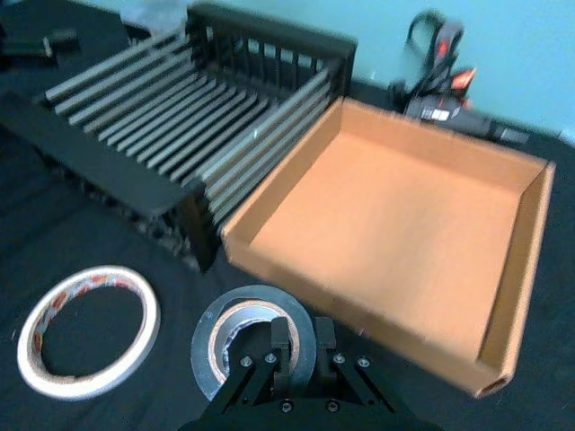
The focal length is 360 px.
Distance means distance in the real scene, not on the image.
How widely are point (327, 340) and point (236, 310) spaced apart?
0.052 metres

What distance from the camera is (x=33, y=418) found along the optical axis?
0.218 metres

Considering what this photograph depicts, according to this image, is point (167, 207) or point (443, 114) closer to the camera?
point (167, 207)

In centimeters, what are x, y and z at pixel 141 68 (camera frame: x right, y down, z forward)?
(-16.2, -16.7, 38.4)

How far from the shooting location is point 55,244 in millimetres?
304

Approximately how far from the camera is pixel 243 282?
0.276 meters

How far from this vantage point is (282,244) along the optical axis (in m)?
0.298

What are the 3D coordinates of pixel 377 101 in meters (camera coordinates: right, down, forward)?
(0.108, -0.147, 0.431)

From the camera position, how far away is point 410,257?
287mm

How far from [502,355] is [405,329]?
5.5 centimetres

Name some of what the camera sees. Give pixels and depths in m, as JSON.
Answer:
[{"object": "white tape", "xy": [148, 324], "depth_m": 0.245}]

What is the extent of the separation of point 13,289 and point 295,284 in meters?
0.224

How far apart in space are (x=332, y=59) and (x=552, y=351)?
0.293m

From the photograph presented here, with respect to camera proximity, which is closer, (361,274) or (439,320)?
(439,320)

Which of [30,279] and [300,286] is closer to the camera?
[300,286]

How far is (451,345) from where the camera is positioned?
240mm

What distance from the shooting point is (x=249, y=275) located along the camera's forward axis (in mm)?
279

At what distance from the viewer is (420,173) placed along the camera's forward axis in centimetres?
34.8
